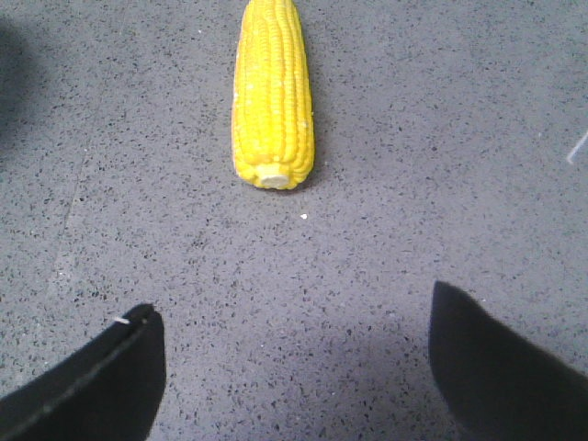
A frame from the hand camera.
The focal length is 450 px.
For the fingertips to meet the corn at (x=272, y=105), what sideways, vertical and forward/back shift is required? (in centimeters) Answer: Estimate: 1.6 centimeters left, 3.4 centimeters up and 17.9 centimeters forward.
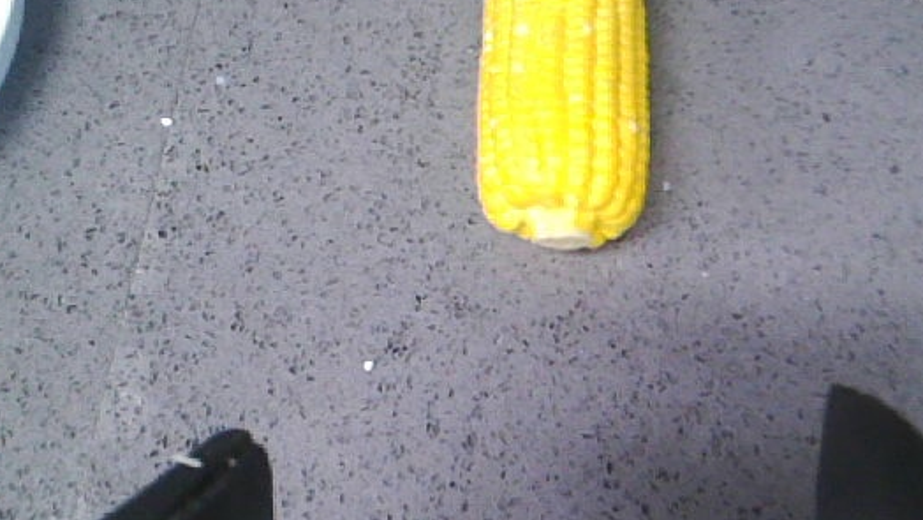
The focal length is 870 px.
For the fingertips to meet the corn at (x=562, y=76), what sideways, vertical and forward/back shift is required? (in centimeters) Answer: Estimate: 0.4 centimeters right, 3.1 centimeters up and 14.7 centimeters forward.
